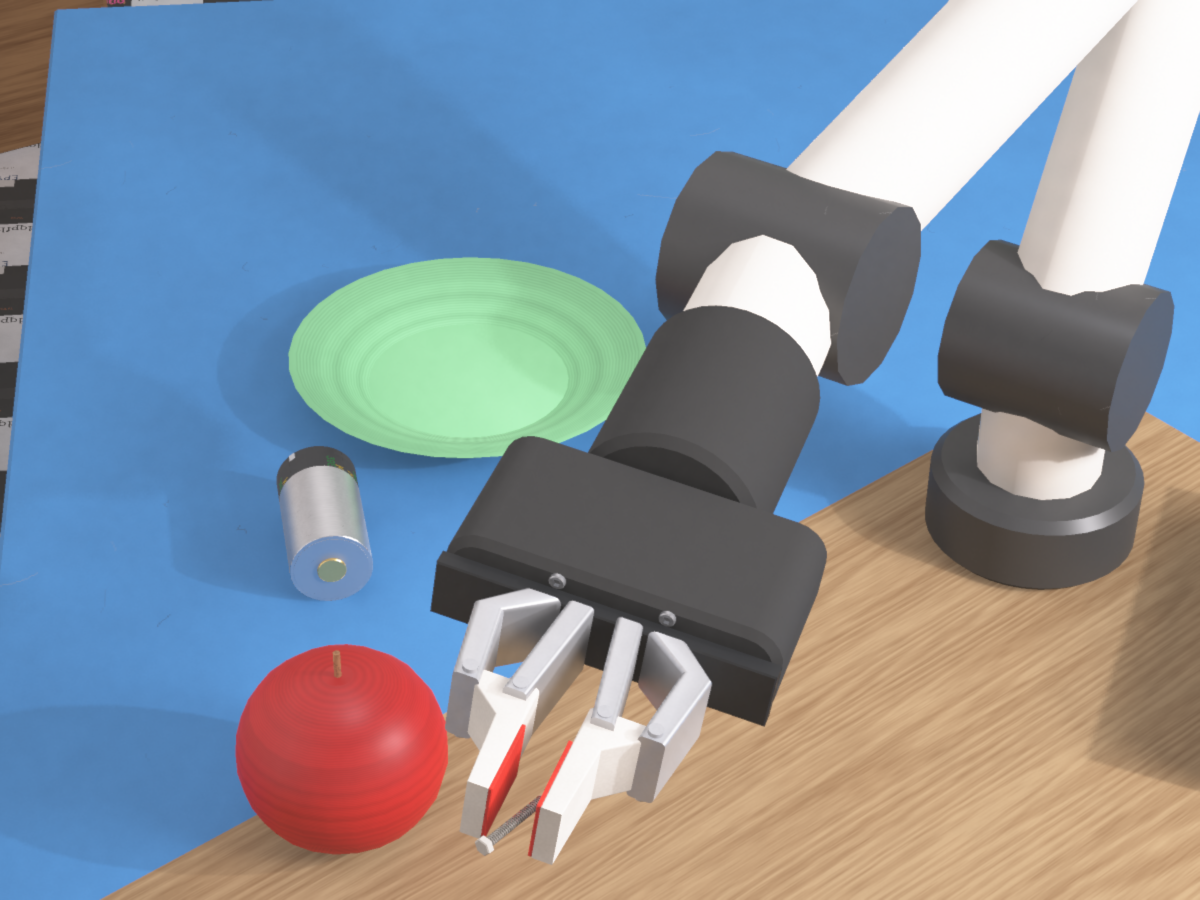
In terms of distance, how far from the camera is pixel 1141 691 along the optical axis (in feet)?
3.138

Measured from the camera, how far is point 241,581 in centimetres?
100.2

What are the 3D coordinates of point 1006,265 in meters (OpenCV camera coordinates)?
(0.158, -0.072, 0.968)

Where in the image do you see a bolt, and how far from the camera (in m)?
[488,842], 0.661 m

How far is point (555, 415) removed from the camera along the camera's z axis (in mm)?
1087

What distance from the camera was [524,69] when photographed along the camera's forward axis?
4.465ft

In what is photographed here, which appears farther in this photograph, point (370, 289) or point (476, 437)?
point (370, 289)

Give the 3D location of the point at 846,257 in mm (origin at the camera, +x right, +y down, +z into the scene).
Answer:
(83, -65, 840)

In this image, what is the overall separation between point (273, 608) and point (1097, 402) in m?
0.332

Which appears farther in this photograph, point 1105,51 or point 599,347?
point 599,347

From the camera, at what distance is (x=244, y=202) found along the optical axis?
4.075ft

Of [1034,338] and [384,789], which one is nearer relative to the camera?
[384,789]

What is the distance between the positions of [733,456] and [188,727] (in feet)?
0.920

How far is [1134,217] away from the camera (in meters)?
0.951

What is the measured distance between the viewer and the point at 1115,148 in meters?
0.945

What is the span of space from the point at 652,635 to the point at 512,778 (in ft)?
0.197

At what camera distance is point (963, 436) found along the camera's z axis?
3.379 feet

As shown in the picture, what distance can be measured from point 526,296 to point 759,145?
204 millimetres
